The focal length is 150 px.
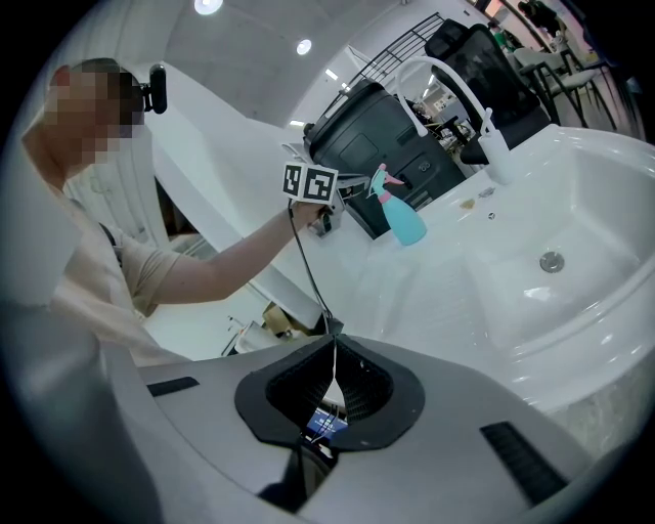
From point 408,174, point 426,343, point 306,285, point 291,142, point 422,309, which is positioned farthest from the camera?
point 291,142

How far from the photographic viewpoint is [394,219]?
0.369 meters

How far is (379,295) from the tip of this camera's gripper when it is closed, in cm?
22.8

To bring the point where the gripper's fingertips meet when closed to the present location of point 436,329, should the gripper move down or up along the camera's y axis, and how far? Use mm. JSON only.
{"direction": "down", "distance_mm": 35}

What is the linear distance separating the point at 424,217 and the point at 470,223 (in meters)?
0.144

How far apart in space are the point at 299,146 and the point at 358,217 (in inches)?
77.67

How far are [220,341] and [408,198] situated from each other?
2646 mm

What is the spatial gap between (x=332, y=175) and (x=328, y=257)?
20.5cm

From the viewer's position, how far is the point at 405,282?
0.279 m

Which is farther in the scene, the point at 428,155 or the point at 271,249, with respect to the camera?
the point at 428,155

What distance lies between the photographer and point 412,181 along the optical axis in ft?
2.062

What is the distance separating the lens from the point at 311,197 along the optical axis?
0.834ft

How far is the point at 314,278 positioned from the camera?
0.465 m

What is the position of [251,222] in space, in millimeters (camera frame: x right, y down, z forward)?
(-243, -112, 408)

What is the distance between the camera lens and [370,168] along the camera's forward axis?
2.105 feet

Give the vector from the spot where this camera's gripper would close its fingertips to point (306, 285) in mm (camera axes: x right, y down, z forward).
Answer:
(-87, 26, 392)

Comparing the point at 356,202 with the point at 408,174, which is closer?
the point at 408,174

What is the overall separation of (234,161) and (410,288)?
49.2 centimetres

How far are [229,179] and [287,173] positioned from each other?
221 millimetres

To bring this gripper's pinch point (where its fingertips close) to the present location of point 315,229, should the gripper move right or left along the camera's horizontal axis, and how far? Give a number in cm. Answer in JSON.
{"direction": "left", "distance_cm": 3.9}

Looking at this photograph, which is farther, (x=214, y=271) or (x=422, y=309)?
(x=214, y=271)

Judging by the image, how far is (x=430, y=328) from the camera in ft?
0.579

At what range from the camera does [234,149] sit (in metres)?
0.318

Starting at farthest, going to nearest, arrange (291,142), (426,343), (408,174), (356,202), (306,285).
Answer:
(291,142) > (356,202) > (408,174) > (306,285) > (426,343)

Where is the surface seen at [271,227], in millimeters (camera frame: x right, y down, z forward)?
(-126, -66, 289)

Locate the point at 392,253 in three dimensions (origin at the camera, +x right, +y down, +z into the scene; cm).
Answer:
(15.1, -2.0, 39.3)

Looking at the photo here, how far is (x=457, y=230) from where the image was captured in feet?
0.861
